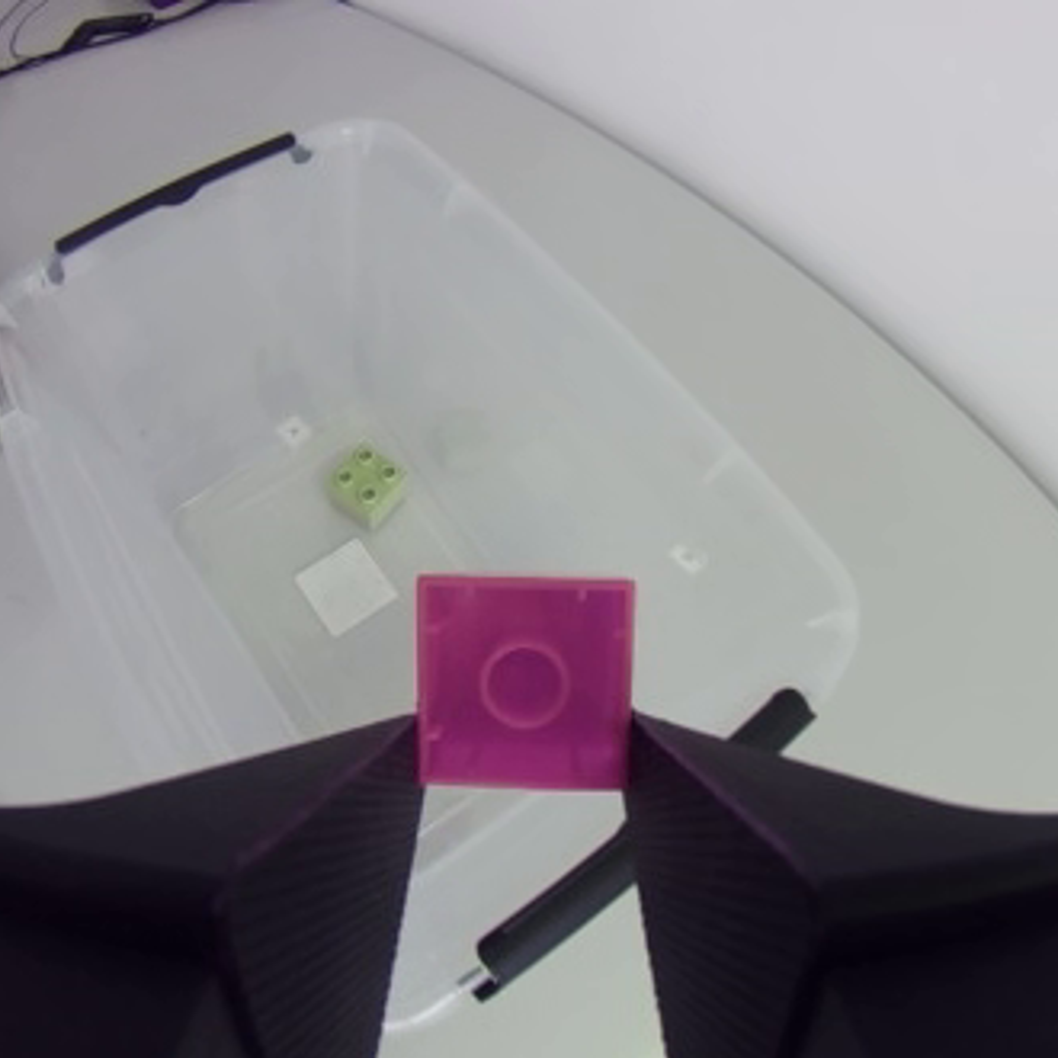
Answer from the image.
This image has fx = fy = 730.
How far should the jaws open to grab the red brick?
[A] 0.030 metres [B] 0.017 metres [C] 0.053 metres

A

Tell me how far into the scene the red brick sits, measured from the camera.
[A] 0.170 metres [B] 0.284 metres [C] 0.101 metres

C

